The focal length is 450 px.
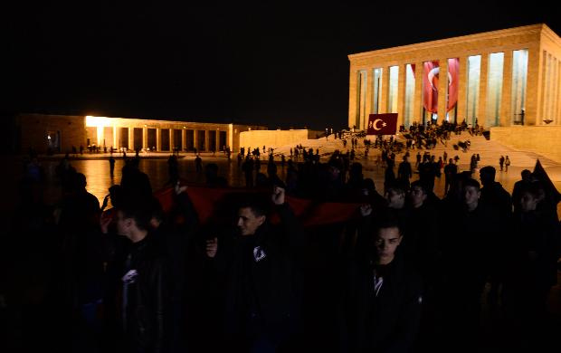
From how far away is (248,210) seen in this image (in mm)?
3227

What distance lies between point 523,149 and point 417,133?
8.56 m

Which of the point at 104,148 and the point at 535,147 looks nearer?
the point at 535,147

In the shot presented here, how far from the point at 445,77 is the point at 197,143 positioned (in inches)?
1507

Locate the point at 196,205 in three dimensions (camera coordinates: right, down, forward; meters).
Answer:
(-1.20, 0.42, 6.40)

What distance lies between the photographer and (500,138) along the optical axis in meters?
38.6

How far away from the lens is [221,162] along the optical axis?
1506 inches

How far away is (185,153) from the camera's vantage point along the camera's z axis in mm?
58594

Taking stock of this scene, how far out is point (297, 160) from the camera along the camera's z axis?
37.2 meters

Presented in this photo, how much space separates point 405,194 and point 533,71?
47.4 meters

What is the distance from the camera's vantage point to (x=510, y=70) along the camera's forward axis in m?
46.3

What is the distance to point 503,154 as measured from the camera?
33.2 metres

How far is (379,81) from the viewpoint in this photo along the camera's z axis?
196ft

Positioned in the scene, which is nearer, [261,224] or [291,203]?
[261,224]

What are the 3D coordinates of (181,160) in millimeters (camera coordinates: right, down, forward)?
(-9282, -1483, 41688)

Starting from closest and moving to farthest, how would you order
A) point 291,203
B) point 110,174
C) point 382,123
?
point 291,203, point 110,174, point 382,123

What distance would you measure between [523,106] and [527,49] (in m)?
6.34

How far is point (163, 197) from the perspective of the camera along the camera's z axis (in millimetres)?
6504

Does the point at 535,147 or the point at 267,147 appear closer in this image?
the point at 535,147

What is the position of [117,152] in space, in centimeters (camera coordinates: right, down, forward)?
(-2028, -298, 5525)

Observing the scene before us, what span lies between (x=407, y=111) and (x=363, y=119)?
6029 mm

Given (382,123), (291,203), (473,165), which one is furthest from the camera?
(382,123)

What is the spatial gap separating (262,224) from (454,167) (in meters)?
10.7
